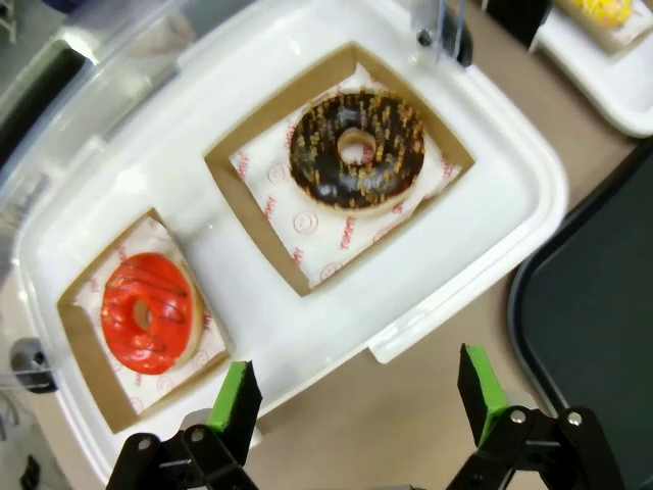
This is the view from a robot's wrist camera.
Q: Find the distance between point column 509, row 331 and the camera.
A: 22.7 cm
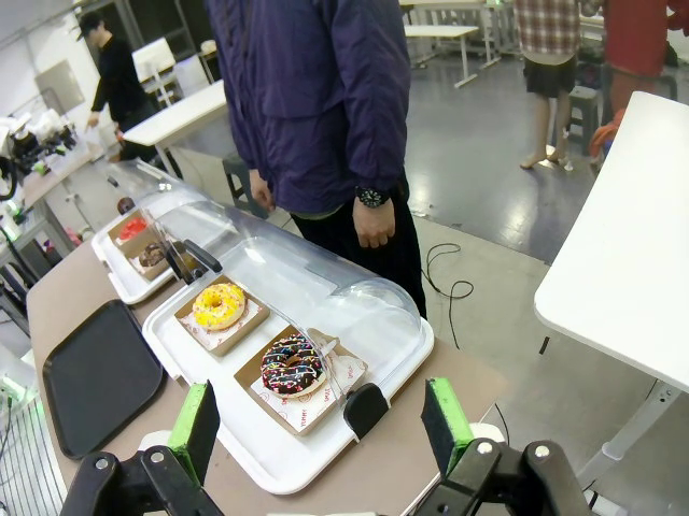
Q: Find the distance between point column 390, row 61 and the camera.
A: 58.4 cm
